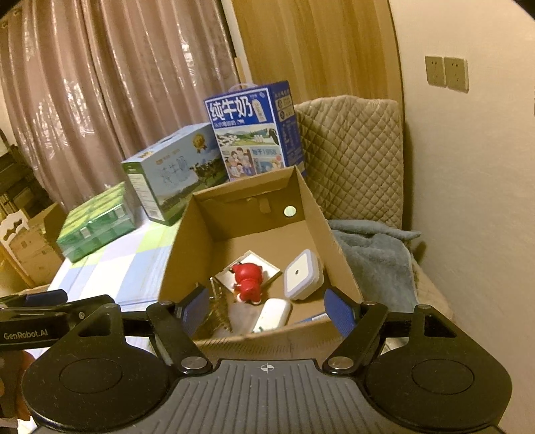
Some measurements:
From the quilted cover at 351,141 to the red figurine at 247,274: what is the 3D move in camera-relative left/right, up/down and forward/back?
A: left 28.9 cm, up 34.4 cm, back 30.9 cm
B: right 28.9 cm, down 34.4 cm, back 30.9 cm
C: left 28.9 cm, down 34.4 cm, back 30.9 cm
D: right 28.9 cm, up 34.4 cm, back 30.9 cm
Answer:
C: left 28.9 cm, down 34.4 cm, back 30.9 cm
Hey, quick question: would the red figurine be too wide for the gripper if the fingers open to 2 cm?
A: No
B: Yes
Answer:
B: Yes
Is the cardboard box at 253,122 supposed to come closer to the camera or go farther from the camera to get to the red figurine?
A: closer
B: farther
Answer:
A: closer
